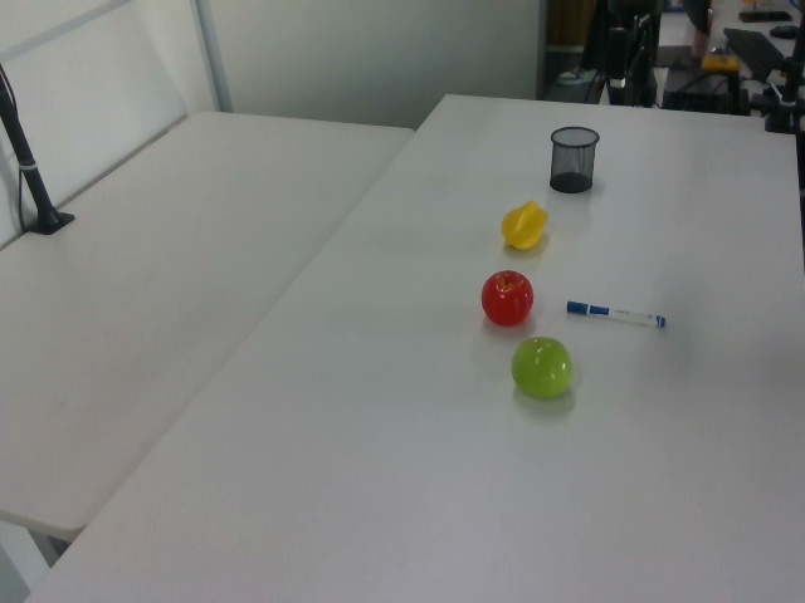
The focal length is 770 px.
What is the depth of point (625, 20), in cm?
98.8
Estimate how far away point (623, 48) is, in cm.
97.4
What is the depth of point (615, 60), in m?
1.012
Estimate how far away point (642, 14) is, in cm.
97.7
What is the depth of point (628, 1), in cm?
97.5
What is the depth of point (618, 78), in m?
0.998
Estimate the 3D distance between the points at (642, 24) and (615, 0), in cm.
5.0
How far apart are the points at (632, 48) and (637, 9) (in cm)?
5.1
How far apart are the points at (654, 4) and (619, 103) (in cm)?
12.8
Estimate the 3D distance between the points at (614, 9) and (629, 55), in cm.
6.2
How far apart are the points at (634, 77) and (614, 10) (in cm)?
13.1
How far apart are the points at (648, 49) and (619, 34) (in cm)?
10.9
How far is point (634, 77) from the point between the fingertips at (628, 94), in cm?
4.6
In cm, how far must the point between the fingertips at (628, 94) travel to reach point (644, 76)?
4.7
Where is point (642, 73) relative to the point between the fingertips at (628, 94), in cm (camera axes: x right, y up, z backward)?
2.5, 3.5, -1.9
